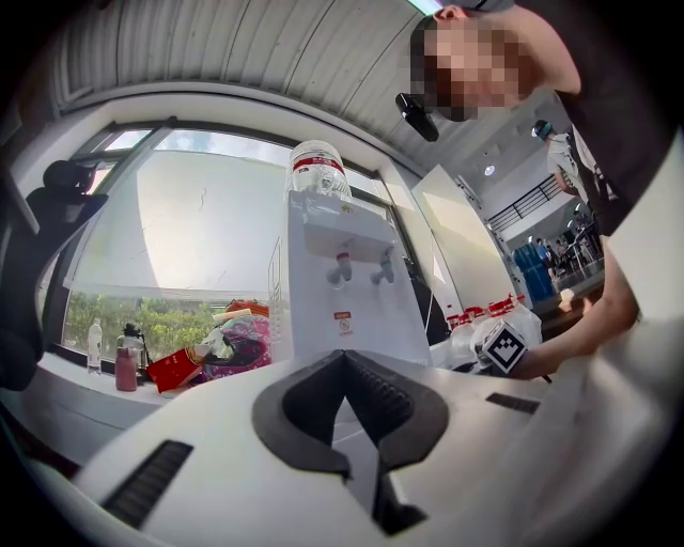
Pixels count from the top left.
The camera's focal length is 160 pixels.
Question: Report the depth value at pixel (455, 214).
Answer: 115.0 centimeters.

Question: hey which is further back, pixel (268, 182) or pixel (454, 145)
Answer: Pixel (454, 145).

Question: Distance of pixel (454, 145) relative to pixel (426, 258)?
Answer: 229.1 centimeters.

Question: 300 centimeters — is pixel (426, 258) closer than that to the camera?
Answer: Yes.

Question: What depth does the camera see pixel (446, 191) at?
Answer: 121.5 centimeters.

